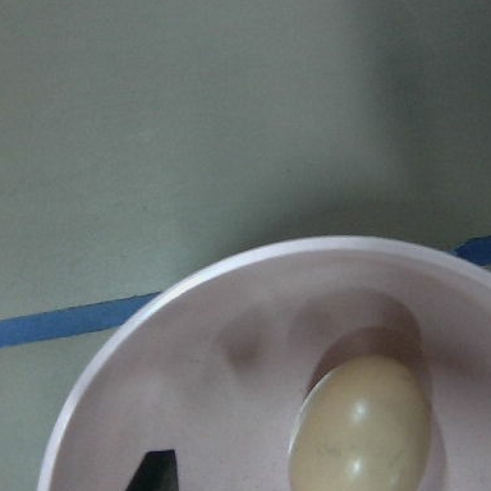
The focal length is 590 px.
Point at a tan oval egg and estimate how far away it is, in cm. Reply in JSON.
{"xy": [359, 445], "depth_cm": 17.8}
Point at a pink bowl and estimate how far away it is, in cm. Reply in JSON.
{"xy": [206, 375], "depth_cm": 19.9}
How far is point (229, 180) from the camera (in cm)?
21.0
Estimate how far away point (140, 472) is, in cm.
13.4
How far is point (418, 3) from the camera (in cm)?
20.5
